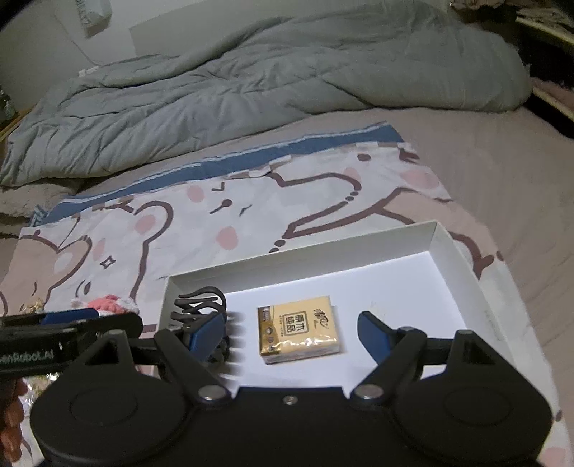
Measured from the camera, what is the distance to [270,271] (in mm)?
293

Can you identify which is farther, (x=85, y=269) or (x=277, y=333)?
(x=85, y=269)

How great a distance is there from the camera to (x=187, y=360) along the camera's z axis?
0.068 meters

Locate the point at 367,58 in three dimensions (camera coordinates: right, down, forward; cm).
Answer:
(20.2, -52.2, 57.5)

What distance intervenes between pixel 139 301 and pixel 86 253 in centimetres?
20.1

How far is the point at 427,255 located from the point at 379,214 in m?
0.086

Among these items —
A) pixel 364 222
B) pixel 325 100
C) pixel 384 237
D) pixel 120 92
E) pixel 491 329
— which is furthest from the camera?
pixel 120 92

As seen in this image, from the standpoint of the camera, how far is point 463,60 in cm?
54.5

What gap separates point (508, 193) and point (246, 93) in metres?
0.615

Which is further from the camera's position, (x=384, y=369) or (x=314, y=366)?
(x=314, y=366)

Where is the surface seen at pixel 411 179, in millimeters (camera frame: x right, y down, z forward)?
(184, -109, 378)

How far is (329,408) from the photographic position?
0.168ft

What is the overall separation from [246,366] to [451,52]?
975 millimetres

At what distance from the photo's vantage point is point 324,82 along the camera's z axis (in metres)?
0.560

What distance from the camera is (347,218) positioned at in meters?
0.357

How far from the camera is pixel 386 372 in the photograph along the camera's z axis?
0.064 meters

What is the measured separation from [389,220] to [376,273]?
0.083m

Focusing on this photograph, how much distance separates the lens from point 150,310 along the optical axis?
308 mm

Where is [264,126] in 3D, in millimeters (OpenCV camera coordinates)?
(-69, -293, 588)

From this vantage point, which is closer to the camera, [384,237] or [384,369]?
[384,369]

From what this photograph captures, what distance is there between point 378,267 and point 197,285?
0.211 m

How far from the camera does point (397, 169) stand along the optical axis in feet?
1.306

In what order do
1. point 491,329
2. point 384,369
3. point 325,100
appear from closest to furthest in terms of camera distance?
point 384,369
point 491,329
point 325,100
